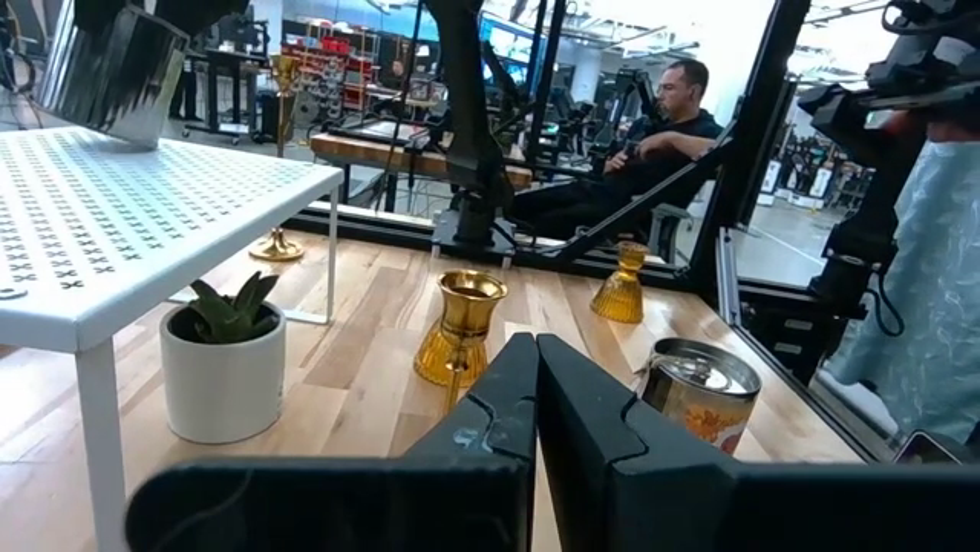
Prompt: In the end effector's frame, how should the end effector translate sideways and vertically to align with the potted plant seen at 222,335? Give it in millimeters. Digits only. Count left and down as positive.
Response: [190, 90]

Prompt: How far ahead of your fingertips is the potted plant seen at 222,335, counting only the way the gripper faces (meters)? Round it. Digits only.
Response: 0.20

